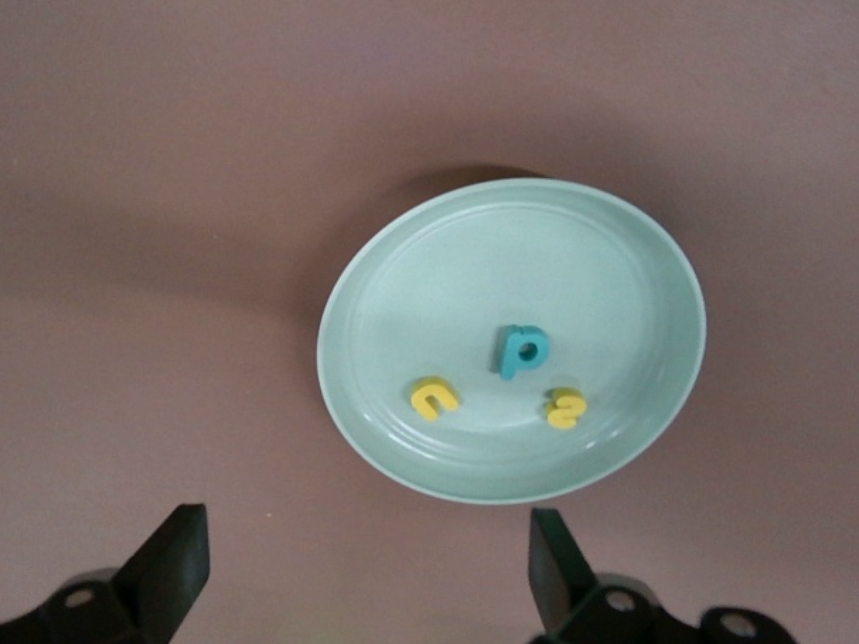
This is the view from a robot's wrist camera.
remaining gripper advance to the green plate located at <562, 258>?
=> 12.1 centimetres
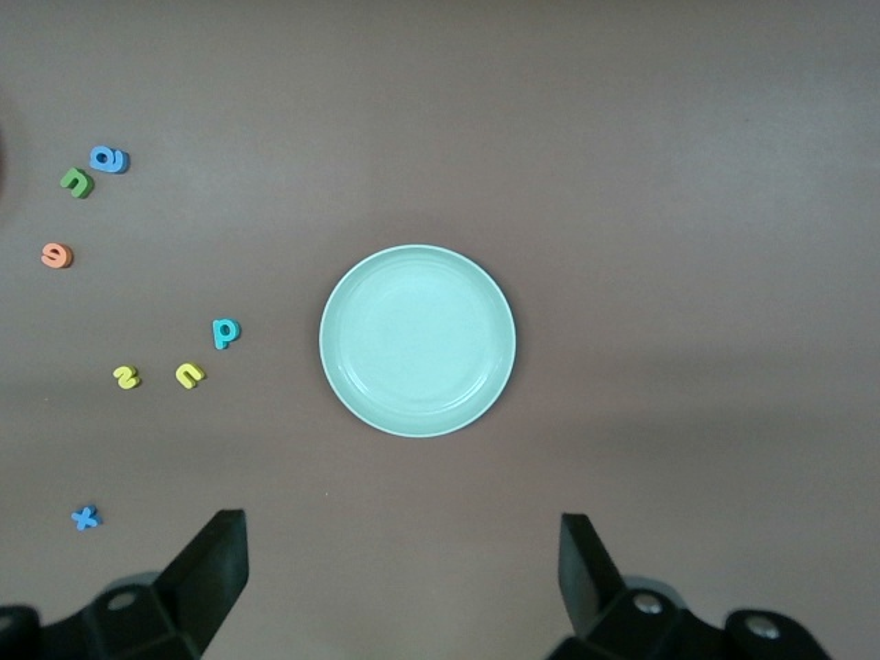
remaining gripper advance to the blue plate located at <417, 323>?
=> 39.7 centimetres
